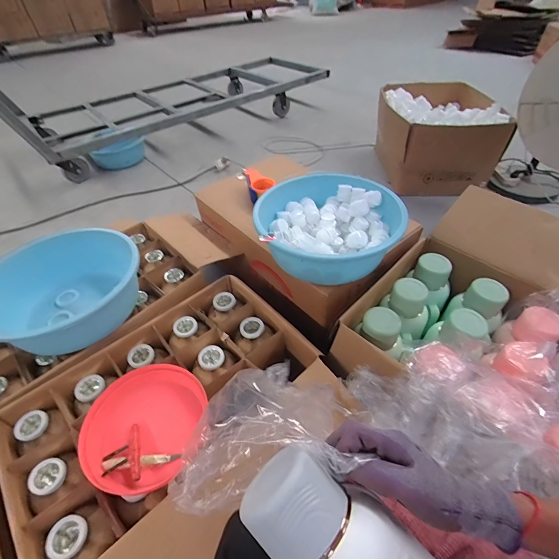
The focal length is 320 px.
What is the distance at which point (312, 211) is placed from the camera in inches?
34.10

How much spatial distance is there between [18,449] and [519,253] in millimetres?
1175

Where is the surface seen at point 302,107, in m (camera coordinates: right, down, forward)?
(0.160, -1.196, 2.255)

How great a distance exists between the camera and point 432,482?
283 millimetres

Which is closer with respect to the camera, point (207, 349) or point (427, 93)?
point (207, 349)

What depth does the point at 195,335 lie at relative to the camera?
0.82 m

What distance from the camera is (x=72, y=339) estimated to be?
2.439ft

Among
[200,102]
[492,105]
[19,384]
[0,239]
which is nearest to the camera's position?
[19,384]

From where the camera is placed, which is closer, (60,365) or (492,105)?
(60,365)

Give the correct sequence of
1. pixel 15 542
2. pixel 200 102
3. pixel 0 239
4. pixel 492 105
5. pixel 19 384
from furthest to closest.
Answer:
1. pixel 200 102
2. pixel 0 239
3. pixel 492 105
4. pixel 19 384
5. pixel 15 542

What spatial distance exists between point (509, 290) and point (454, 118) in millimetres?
928

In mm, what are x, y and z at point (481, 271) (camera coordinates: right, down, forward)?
(509, -20, 818)

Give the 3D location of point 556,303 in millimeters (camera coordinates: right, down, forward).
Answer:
(579, 51, 678)

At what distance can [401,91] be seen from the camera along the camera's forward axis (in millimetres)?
1607

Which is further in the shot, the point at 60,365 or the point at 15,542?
the point at 60,365

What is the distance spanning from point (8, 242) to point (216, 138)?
121.6 centimetres

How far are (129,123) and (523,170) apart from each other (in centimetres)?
209.1

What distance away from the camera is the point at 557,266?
748 millimetres

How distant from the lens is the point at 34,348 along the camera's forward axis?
0.71 meters

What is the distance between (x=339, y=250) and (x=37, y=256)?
779mm

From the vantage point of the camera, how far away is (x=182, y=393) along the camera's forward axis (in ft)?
2.22

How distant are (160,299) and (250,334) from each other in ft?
0.91

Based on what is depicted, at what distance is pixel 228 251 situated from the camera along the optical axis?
41.09 inches
